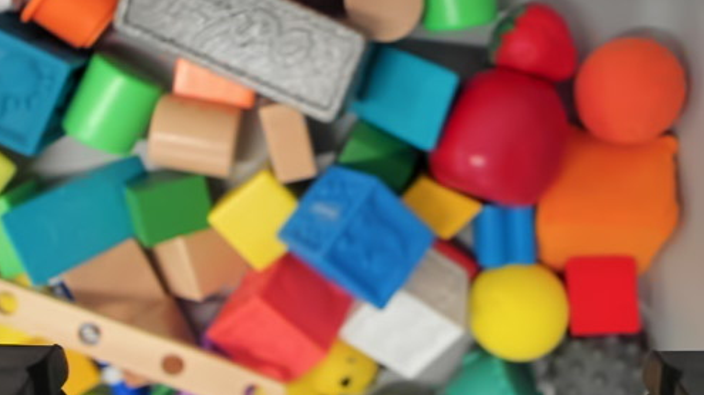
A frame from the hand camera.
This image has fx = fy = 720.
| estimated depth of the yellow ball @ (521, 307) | 42.4 cm |
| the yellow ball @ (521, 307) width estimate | 5.7 cm |
